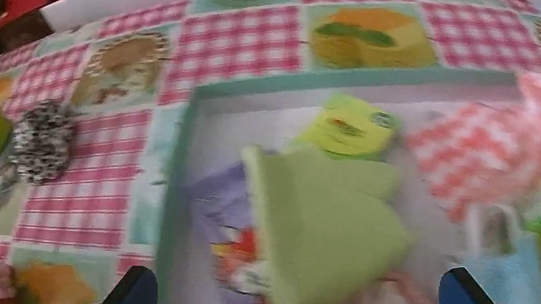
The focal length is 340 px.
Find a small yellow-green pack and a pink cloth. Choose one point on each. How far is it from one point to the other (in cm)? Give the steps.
Small yellow-green pack: at (348, 127), depth ≈ 19.7 cm
Pink cloth: at (477, 155), depth ≈ 18.6 cm
Gap across the image ≈ 8.1 cm
Depth gap = 19.7 - 18.6 = 1.1 cm
Straight-line distance = √(gap across the image² + depth gap²) = √(8.1² + 1.1²) = 8.2 cm
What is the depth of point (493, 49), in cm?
26.4
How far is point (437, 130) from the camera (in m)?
0.211
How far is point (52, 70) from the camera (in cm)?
31.8
